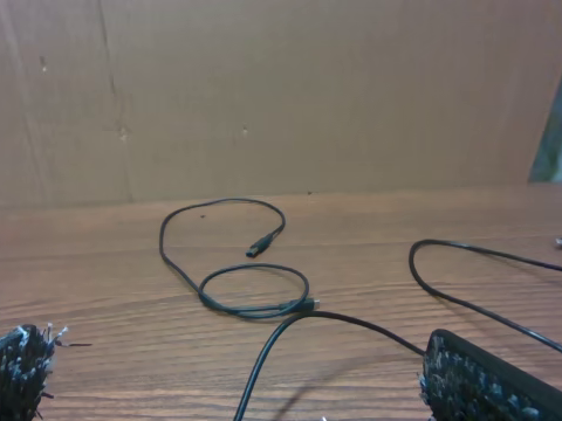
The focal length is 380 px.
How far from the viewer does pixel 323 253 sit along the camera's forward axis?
477mm

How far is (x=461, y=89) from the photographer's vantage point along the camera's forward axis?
0.60m

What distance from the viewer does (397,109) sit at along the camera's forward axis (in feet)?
1.98

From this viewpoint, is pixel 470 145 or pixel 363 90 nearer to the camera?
pixel 363 90

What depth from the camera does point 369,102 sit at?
59.4 centimetres

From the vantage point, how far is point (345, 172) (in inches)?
25.11

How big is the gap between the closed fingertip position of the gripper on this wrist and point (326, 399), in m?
0.23

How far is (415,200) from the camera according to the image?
61.2cm

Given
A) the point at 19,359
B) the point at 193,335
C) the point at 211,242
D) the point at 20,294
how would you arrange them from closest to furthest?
1. the point at 19,359
2. the point at 193,335
3. the point at 20,294
4. the point at 211,242

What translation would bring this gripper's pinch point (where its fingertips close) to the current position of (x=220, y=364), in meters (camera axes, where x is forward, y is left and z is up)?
(0.223, 0.041, -0.096)

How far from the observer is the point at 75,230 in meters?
0.53

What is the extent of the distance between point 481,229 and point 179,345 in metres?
0.41

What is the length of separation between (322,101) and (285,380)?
16.43 inches

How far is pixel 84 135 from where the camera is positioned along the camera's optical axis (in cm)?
57.0

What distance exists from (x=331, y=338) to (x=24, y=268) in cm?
38.0

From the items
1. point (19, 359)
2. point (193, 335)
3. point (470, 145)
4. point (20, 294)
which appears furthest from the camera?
point (470, 145)

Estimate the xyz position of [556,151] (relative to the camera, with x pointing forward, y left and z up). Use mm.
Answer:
(660, -444, 96)

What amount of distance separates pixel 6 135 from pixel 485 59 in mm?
740

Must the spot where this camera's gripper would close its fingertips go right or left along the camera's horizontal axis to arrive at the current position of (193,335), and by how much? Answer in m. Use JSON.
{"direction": "left", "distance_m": 0.071}

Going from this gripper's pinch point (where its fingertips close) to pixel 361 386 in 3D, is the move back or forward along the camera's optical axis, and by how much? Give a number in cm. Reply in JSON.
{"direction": "forward", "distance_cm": 20.8}

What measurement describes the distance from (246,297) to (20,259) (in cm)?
31.1

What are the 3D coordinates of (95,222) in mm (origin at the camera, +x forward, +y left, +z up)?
(552, 283, -19)

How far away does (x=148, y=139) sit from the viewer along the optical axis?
58.4 cm

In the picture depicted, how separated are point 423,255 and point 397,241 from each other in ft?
0.13

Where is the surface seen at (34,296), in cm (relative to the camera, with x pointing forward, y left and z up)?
(39.3, 27.3, -9.6)

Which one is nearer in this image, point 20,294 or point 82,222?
point 20,294

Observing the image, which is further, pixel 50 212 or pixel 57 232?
pixel 50 212
